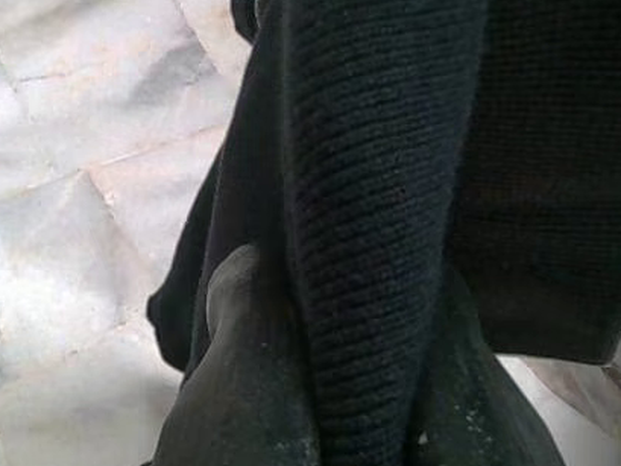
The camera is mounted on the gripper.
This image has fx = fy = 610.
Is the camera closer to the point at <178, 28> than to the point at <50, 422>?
No.
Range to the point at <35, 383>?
72 cm.
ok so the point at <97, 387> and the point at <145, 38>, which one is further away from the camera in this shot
The point at <145, 38>.
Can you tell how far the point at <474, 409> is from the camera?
6 cm.
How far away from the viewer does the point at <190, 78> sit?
101 cm.
